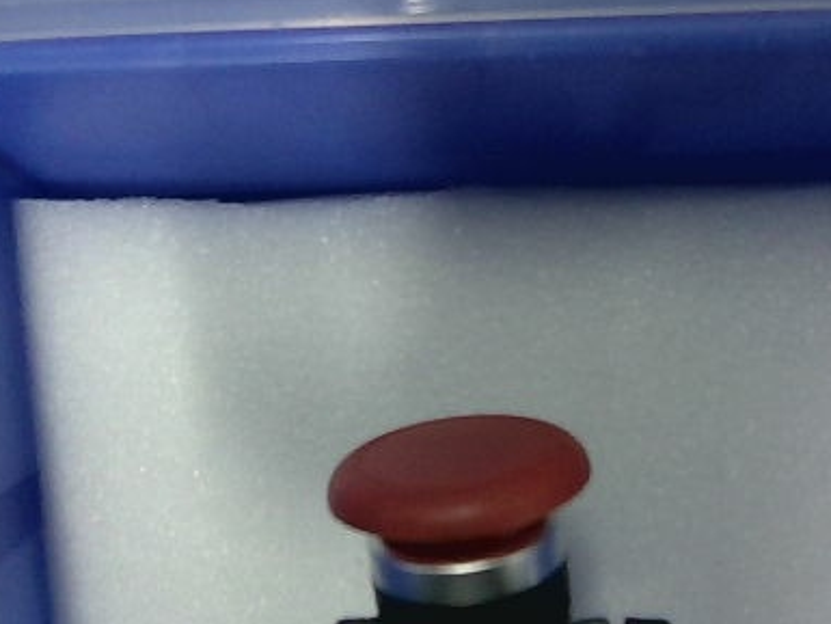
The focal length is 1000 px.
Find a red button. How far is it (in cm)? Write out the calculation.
Location: (460, 489)
Opposite edges: (331, 505), (590, 472)
Apparent span = √((590 − 331)² + (505 − 472)²) = 261 px
Physical span ≈ 4.0 cm
Depth = focal length × physical span ÷ apparent span = 1000 × 4.0 ÷ 261 = 15.3 cm
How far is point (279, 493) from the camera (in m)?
0.191
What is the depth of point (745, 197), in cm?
18.1
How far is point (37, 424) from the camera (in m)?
0.188
